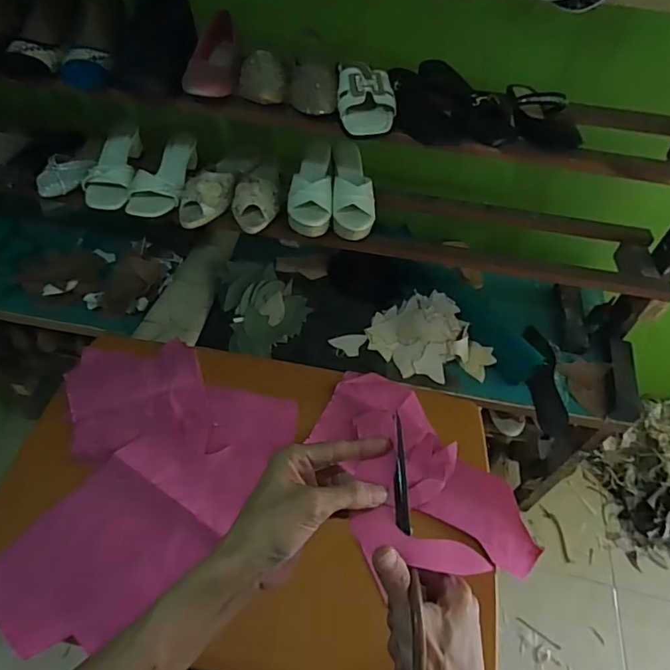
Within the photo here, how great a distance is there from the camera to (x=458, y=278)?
1259 millimetres

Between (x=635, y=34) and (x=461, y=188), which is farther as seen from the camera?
(x=461, y=188)

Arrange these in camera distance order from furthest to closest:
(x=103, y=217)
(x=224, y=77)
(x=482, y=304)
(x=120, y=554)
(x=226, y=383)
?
(x=103, y=217) > (x=482, y=304) > (x=226, y=383) > (x=224, y=77) > (x=120, y=554)

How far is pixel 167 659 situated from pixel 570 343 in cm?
108.0

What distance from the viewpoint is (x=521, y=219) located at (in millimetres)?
1089

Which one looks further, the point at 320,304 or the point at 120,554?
the point at 320,304

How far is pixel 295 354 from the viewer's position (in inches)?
43.32

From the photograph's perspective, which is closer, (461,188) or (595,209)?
(595,209)

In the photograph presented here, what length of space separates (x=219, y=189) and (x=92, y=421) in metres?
0.466

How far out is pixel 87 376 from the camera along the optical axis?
0.877 metres

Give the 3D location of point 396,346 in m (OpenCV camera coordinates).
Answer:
(0.135, 0.024, 1.136)

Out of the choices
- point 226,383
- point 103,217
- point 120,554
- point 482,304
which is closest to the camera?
point 120,554

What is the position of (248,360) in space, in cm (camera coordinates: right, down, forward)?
(-16.5, 4.8, 97.5)

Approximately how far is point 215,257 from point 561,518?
1.294 metres

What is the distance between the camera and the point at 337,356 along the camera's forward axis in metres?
1.103

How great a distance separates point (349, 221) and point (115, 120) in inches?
23.43

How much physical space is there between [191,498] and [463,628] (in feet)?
1.672

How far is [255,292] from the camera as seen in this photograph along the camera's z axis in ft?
3.670

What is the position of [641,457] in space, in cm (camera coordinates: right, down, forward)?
(98.6, 39.2, 170.8)

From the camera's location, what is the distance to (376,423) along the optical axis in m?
0.853

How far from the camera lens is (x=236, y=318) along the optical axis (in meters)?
1.102

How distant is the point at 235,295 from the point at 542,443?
38.28 inches

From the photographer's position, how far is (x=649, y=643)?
144.0 cm
